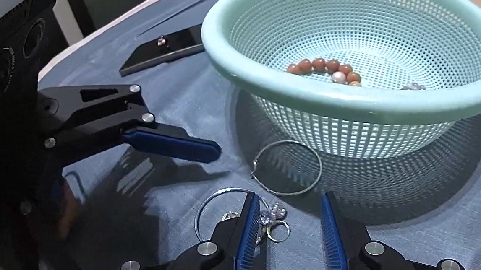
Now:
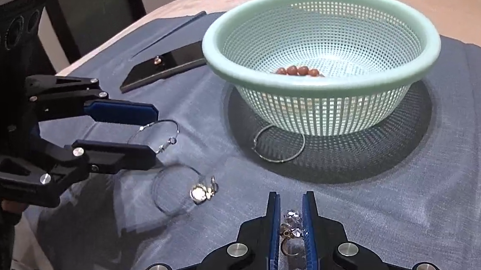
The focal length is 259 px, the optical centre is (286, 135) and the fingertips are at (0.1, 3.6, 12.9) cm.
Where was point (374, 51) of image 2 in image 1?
[421, 51]
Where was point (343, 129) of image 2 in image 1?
[379, 152]
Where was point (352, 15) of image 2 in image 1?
[395, 3]
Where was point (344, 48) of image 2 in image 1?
[382, 42]
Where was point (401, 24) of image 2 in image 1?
[459, 23]
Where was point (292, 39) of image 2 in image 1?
[318, 25]
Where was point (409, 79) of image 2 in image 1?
[477, 105]
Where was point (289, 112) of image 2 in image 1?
[312, 126]
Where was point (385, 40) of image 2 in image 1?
[437, 39]
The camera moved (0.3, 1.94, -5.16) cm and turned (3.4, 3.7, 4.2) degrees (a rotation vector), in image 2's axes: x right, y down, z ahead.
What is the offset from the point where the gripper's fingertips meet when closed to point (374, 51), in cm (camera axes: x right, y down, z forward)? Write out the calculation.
Same point in image 1: (421, 51)
Lens distortion: too large to triangulate
Depth: about 27.7 cm
Right of the camera: about 10.2 cm
Down from the camera: about -9.7 cm
From the fingertips = (right, down, depth) - fingertips = (10.2, -9.7, 27.7) - (0.1, 3.6, 12.9) = (10.1, -13.3, 14.8) cm
Would closing now pinch that exact spot? no
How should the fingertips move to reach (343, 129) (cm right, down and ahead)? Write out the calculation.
Same point in image 1: (379, 152)
Lens distortion: small
With the camera's turn undone = (379, 152) rotated by (-3.4, -3.7, -4.2) degrees = (362, 161)
Disparity in y = 161 - 129 = 32 px
Pixels from centre = 161 - 135 = 26 px
Depth = (focal length * move down - pixels from centre * move ahead) / disparity = (259 * 1.94 - 26 * (-5.16)) / 32 = (502.46 - (-134.16)) / 32 = 636.62 / 32 = 19.9 cm
Right of the camera = (x - centre x) * depth / focal length = (343 - 286) * 19.9 / 259 = 4.4 cm
Down from the camera = (y - centre y) * depth / focal length = (129 - 135) * 19.9 / 259 = -0.5 cm
From the fingertips = (right, down, depth) - fingertips = (4.4, -0.5, 19.9) - (0.1, 3.6, 12.9) = (4.3, -4.1, 7.0) cm
Would closing now pinch that exact spot? no
